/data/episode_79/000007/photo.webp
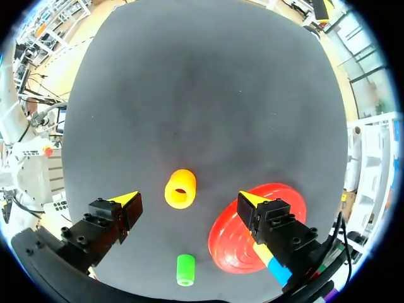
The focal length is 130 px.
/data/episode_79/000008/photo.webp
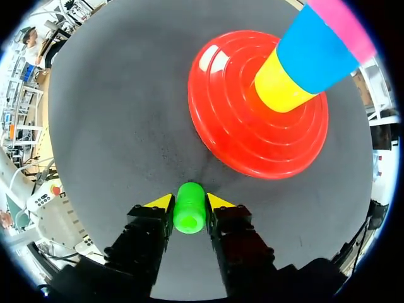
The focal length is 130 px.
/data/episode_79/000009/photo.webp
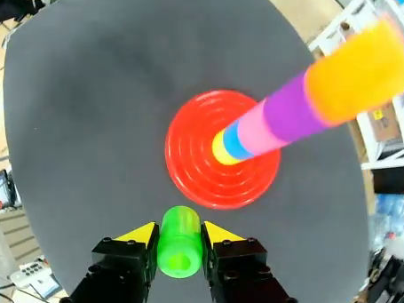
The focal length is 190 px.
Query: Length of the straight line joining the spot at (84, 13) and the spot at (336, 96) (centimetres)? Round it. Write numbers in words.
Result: Forty-eight centimetres
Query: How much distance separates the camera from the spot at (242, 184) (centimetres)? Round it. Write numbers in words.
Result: Twenty-five centimetres
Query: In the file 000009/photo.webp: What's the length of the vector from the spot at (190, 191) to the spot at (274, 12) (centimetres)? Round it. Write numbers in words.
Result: Forty-four centimetres
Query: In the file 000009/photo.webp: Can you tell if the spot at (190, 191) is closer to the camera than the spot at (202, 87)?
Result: Yes
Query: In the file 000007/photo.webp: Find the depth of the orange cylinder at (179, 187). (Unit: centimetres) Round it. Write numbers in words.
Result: Eleven centimetres
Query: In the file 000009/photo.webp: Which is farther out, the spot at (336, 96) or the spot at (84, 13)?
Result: The spot at (84, 13)
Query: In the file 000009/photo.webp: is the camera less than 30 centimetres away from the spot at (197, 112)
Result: Yes
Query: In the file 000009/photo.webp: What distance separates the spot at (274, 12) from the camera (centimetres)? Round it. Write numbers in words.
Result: Thirty-three centimetres
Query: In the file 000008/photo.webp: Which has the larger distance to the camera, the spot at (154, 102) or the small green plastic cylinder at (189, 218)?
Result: The spot at (154, 102)
